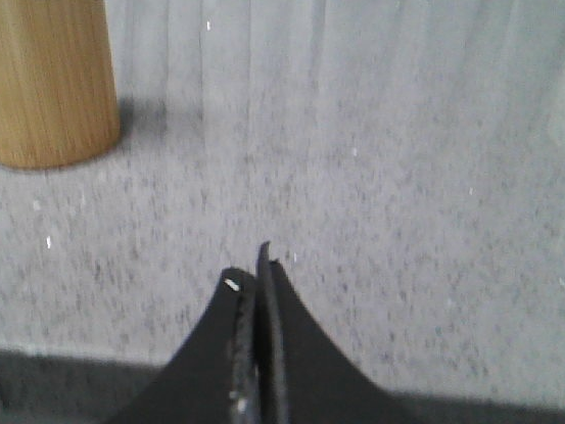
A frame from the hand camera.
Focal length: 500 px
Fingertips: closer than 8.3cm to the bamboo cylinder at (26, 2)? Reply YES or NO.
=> NO
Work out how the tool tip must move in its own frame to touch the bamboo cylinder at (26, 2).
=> 11.0cm left, then 5.9cm up, then 15.9cm forward
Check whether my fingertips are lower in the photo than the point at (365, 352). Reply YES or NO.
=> NO
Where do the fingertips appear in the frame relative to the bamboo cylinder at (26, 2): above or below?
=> below
